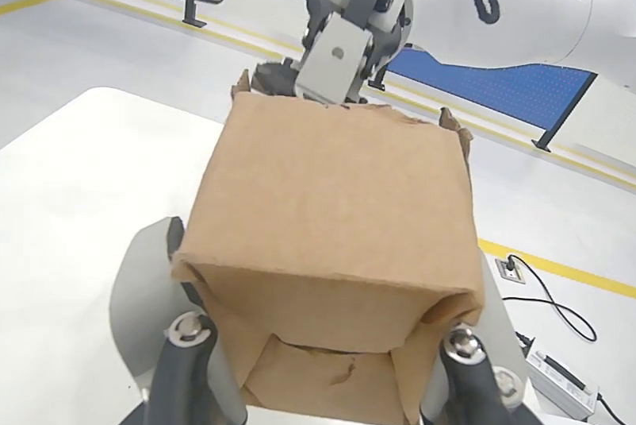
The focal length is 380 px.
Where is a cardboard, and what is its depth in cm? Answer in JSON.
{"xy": [327, 250], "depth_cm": 9.0}
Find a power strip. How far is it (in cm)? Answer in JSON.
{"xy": [573, 396], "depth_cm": 115.3}
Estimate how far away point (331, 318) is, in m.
0.103
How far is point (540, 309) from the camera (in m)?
1.566
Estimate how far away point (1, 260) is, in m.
0.292
